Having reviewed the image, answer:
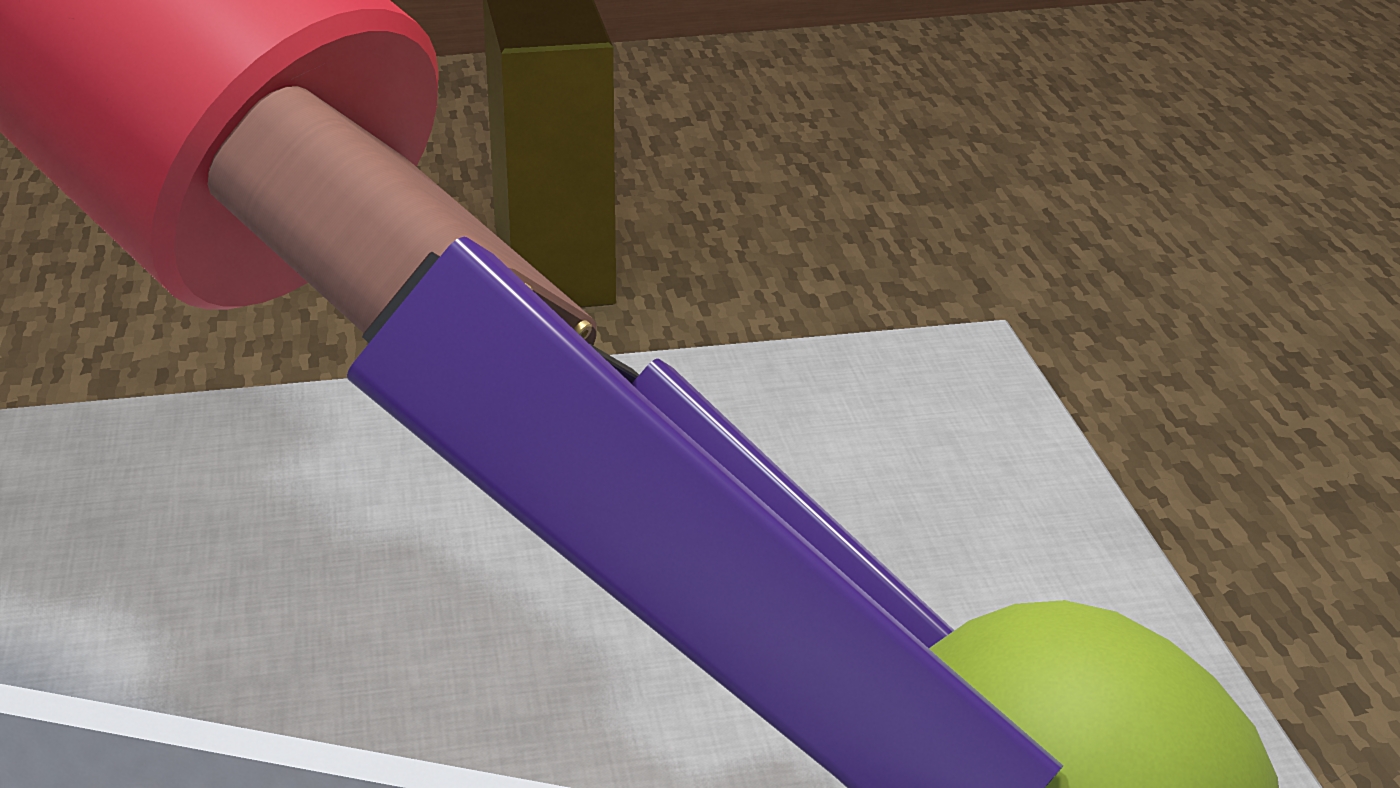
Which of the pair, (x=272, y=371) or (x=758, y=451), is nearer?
(x=758, y=451)

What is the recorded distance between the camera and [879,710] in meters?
0.26

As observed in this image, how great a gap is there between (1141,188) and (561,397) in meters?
2.23

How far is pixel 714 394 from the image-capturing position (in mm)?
635

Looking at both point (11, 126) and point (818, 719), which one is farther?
point (11, 126)

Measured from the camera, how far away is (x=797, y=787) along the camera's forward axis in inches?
18.57

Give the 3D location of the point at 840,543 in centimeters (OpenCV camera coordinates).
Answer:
(2.8, 3.0, 35.3)

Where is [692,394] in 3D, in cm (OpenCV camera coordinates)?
(-0.2, 0.0, 37.1)

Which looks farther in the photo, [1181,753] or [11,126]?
[11,126]

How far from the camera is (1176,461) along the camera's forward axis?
6.035 ft

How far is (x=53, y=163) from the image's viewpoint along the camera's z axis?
34.2 centimetres

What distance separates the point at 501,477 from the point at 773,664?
50 mm

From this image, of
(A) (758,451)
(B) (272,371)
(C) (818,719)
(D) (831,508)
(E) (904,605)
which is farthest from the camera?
(B) (272,371)

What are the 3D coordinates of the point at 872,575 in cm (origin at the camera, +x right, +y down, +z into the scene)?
(3.4, 3.6, 34.9)

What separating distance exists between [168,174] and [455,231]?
5.6 centimetres

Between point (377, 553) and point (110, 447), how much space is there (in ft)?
0.38

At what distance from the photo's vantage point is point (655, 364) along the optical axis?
37.4 cm

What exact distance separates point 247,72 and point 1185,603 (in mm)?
343

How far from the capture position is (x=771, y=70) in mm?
2715

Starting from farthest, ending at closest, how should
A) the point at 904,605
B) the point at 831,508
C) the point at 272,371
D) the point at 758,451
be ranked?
1. the point at 272,371
2. the point at 831,508
3. the point at 758,451
4. the point at 904,605

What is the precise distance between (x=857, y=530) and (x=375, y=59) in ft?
0.91

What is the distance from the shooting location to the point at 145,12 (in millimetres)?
324

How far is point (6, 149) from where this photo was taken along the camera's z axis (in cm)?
243.3
